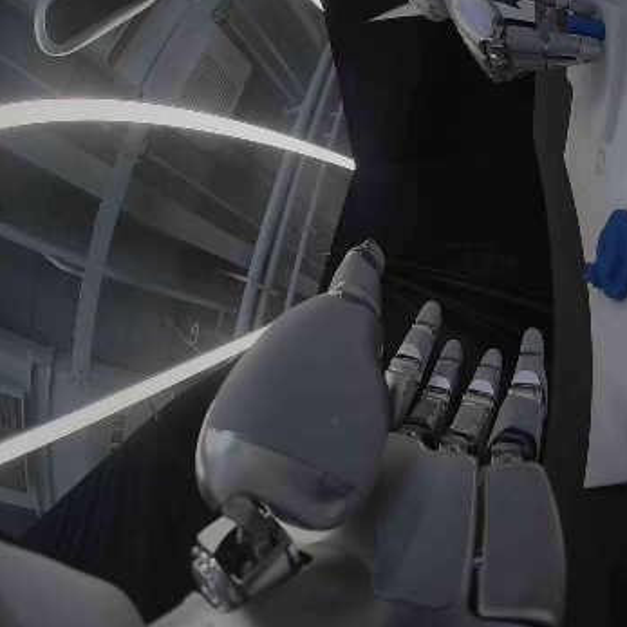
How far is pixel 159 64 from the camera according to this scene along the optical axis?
4.928 ft

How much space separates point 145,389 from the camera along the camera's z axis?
4.576 ft

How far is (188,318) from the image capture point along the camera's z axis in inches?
92.55

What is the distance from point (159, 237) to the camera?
199.0 cm

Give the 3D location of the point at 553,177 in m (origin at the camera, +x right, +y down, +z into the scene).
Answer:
(0.396, -0.176, 0.256)

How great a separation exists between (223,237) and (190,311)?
26.57 inches

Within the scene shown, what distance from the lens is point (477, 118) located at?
0.88m

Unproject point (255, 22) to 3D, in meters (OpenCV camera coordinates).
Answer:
(-0.737, -2.471, 1.902)

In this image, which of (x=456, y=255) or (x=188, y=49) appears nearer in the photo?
(x=456, y=255)

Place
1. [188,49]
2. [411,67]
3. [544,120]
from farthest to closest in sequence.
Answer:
[188,49]
[411,67]
[544,120]

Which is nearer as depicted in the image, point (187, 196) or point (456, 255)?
point (456, 255)

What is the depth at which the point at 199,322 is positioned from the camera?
7.884 ft

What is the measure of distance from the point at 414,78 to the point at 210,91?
1983mm

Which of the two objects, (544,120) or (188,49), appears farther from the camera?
(188,49)

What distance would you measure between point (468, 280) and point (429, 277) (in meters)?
0.19

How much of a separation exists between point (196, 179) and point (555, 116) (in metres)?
2.46

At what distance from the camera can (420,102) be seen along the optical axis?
104.6 cm

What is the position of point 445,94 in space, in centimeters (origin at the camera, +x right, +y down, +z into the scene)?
(64.1, -88.0, 91.6)

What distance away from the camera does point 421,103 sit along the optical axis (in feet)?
3.42

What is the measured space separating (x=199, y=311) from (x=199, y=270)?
343 mm

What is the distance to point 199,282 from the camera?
2285 mm

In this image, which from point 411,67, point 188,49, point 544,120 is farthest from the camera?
point 188,49

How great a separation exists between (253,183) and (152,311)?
141.8 cm
